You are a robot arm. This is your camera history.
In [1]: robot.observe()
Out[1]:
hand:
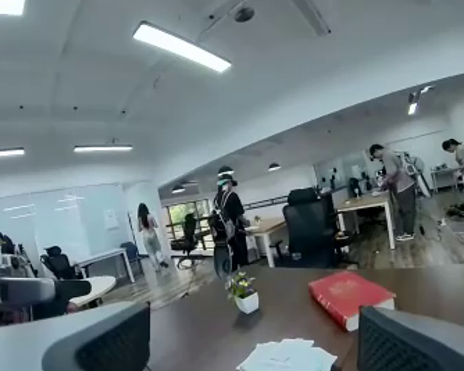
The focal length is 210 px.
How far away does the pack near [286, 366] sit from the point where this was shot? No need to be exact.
0.3 m.
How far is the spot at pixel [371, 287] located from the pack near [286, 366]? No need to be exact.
0.4 m.
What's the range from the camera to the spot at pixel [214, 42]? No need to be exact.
3.0 m.
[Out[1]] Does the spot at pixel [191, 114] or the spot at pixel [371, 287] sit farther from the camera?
The spot at pixel [191, 114].
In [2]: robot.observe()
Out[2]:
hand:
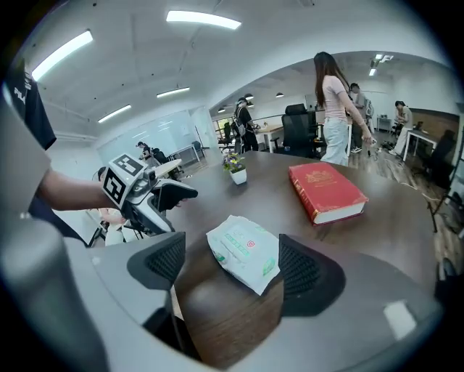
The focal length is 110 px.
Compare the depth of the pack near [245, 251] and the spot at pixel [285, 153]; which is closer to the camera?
The pack near [245, 251].
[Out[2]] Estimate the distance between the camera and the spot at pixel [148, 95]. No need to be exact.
3.3 m.
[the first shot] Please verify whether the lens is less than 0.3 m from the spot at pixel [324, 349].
No.
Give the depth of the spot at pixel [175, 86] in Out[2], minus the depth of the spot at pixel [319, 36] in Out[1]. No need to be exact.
0.8 m.
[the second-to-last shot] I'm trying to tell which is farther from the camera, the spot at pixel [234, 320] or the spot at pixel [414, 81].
The spot at pixel [414, 81].
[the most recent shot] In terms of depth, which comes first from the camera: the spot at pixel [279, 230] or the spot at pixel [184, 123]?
The spot at pixel [279, 230].
